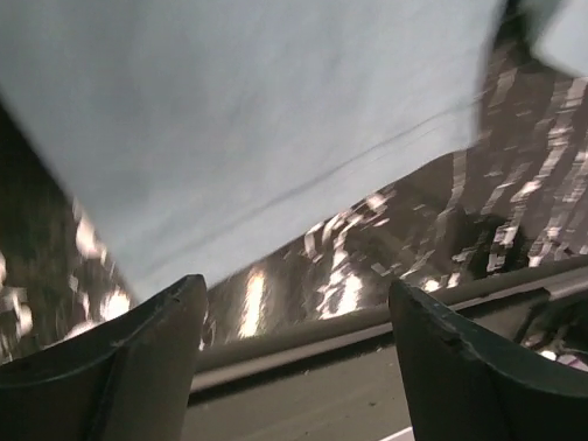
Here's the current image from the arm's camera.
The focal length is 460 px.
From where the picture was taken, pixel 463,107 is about 24.1 centimetres away.
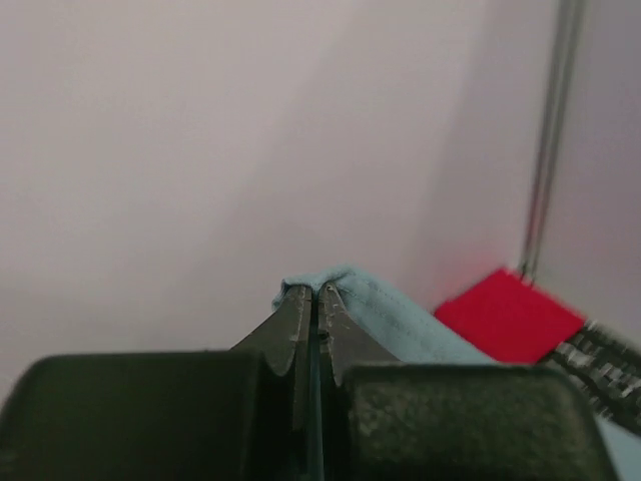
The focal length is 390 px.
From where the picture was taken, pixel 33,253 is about 43.2 centimetres away.
